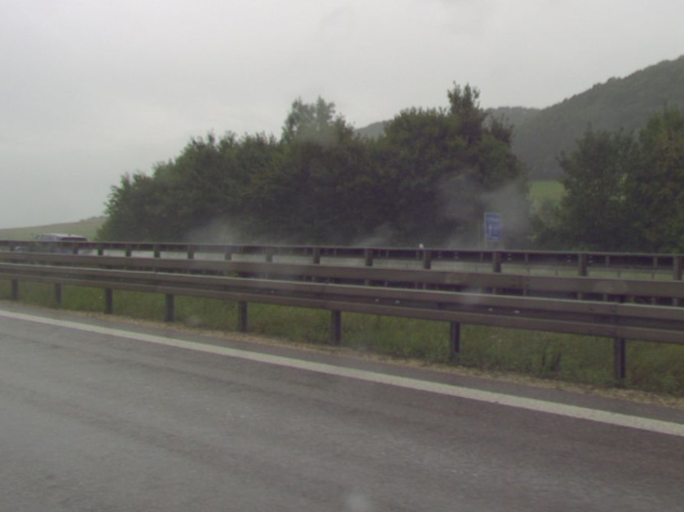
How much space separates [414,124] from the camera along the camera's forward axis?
58.1m

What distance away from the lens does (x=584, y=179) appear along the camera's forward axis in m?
51.3

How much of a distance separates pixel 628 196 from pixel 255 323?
1802 inches

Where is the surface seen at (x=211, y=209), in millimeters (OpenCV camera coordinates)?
(-10765, -3818, 69138)

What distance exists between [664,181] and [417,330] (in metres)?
45.7

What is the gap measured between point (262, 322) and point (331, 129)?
2275 inches

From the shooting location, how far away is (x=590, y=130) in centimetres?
5205

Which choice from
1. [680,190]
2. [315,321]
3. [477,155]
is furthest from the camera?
[477,155]

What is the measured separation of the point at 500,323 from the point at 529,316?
0.33 m

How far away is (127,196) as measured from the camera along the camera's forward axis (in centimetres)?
7488

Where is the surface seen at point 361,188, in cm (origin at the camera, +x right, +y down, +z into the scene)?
(146, -474, 5867)

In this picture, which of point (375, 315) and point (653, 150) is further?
point (653, 150)

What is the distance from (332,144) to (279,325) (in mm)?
48875

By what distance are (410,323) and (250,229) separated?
2222 inches

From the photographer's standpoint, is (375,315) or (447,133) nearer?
(375,315)

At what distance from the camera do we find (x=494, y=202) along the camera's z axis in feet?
171

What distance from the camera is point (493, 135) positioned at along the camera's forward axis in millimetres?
57716

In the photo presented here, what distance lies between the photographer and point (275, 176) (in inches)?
2556

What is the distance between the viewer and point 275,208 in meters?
64.9

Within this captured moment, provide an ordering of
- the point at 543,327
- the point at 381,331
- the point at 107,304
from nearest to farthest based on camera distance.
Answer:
the point at 543,327 < the point at 381,331 < the point at 107,304

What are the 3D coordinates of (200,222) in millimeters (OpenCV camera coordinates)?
(-11869, -2824, 70313)

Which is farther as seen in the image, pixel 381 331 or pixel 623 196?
pixel 623 196

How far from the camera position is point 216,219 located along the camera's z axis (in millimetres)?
68987
